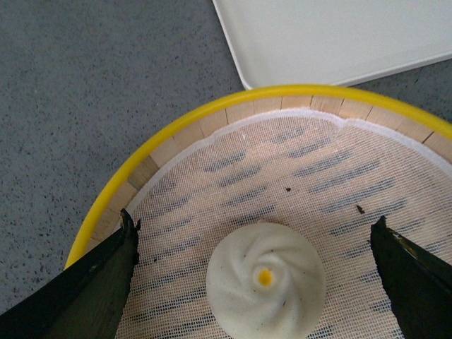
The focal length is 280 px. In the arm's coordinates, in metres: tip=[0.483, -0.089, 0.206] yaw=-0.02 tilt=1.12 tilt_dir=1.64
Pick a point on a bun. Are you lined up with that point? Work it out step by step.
Bun: at (266, 284)
Where the gripper would land if lowered vertically: (258, 251)
Error right in the image ~ 0.003 m
Error up in the image ~ -0.015 m
Image right, in the arm's axes = (cos(yaw), sin(yaw)) = (cos(-0.02), sin(-0.02)) = (1.000, -0.020)
Image up, in the arm's axes = (-sin(yaw), cos(yaw)) = (0.020, 1.000)
Move = error right * image right + error up * image up = 0.003 * (1.000, -0.020) + (-0.015) * (0.020, 1.000) = (0.003, -0.015) m
New position = tip + move = (0.483, -0.089) + (0.003, -0.015) = (0.486, -0.104) m
Distance to move = sqrt(0.003**2 + (-0.015)**2) = 0.015 m
Lined up (within 0.02 m)? 0.015 < 0.02, so yes
